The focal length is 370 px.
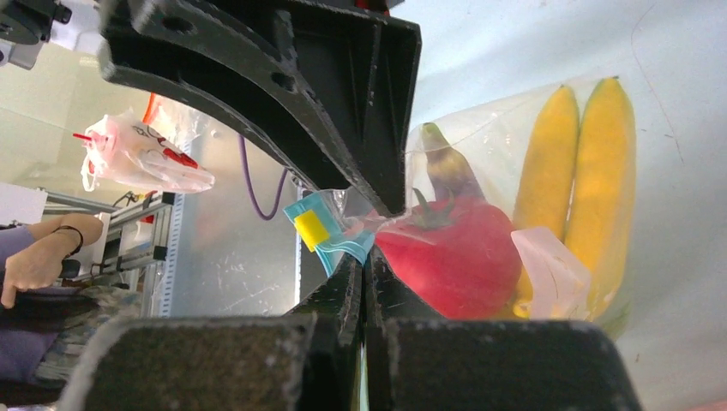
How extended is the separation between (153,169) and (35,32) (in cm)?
38.4

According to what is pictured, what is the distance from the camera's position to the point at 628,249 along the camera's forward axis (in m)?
0.317

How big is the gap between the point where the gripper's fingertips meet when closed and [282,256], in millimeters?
433

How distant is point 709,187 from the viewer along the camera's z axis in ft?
0.976

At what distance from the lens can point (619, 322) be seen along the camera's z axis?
0.309 meters

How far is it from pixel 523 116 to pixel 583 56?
82mm

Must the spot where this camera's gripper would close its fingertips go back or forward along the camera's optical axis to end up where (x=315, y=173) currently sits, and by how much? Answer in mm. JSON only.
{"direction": "forward", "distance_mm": 20}

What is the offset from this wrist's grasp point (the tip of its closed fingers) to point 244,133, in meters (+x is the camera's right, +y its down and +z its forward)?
(-0.053, -0.050, 0.013)

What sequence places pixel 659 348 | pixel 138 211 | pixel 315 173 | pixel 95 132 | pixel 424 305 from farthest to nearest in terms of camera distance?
pixel 138 211, pixel 95 132, pixel 659 348, pixel 315 173, pixel 424 305

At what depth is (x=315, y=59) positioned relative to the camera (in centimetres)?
13.3

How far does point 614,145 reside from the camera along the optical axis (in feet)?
0.792

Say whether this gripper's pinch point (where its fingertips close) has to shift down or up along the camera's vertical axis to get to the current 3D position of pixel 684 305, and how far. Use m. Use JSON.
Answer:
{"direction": "down", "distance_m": 0.061}

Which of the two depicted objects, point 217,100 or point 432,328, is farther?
point 217,100

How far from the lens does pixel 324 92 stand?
13.5 cm

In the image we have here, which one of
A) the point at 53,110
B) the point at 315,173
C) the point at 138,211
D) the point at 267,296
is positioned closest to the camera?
the point at 315,173

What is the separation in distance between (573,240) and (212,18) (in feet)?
0.801

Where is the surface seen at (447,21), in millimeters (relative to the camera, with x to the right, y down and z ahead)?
(110, -249, 493)

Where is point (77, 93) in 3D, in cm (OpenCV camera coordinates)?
(-119.3, -46.8, 150.6)

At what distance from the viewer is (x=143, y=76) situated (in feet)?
0.423

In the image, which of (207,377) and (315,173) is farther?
(315,173)

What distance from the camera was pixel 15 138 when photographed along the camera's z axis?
1.527 meters

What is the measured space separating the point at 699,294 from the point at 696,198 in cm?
7.8

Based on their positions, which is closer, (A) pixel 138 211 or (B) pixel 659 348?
(B) pixel 659 348

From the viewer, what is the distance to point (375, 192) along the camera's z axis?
151 mm

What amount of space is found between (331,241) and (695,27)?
40.1 centimetres

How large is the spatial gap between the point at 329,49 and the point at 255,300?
19.82 inches

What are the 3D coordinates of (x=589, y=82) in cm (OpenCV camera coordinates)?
(22.6, -12.6, 37.0)
